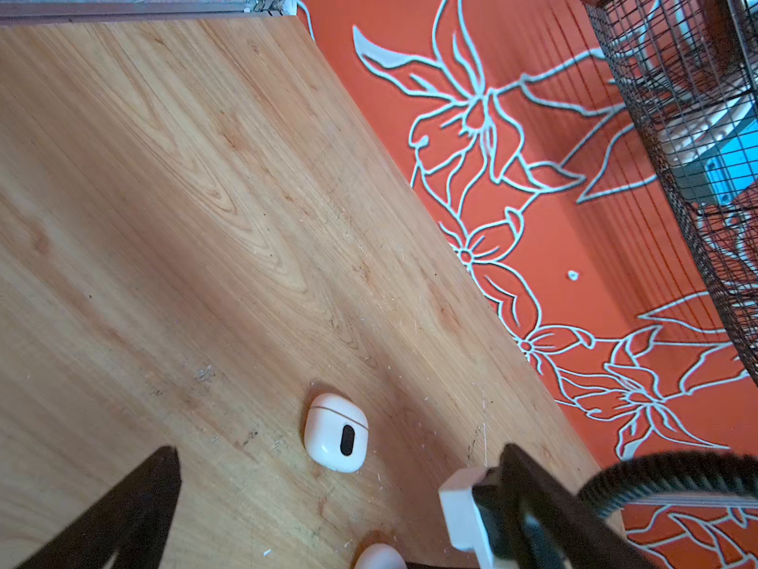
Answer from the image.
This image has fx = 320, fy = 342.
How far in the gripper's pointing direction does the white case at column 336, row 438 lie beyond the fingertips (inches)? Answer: 3.7 in more.
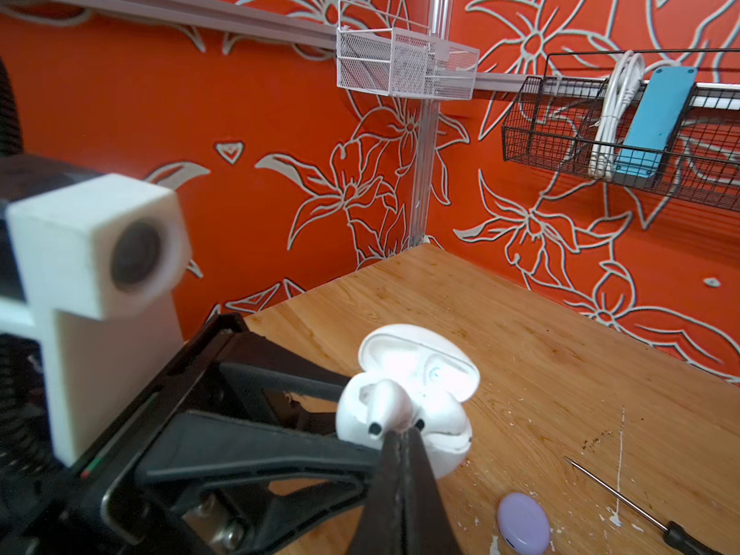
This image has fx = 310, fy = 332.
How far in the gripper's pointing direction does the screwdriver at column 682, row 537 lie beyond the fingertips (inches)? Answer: 3.8 in more.
